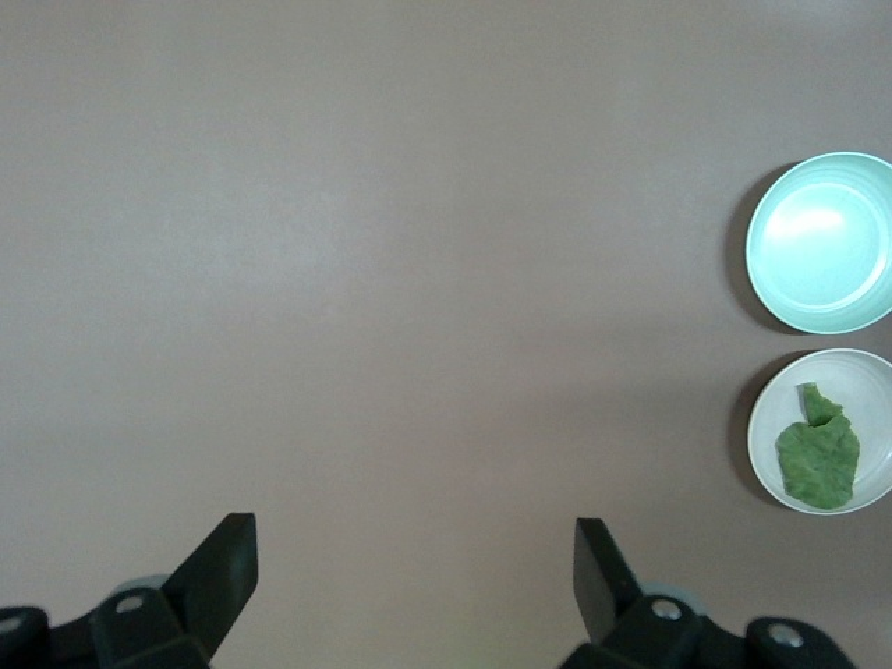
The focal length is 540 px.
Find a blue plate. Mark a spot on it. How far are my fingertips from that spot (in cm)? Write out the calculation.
Where the fingertips would meet: pixel (416, 544), depth ≈ 16.4 cm
Blue plate: pixel (818, 237), depth ≈ 60.5 cm
Forward = object depth − fingertip depth = 60.5 − 16.4 = 44.1 cm
Right of the fingertips ≈ 42.7 cm
Down from the fingertips ≈ -17.9 cm
Distance = √(forward² + right² + down²) = √(44.1² + 42.7² + (-17.9)²) = 63.9 cm
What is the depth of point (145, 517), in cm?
65.0
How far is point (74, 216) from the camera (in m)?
0.61
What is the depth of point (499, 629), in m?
0.67
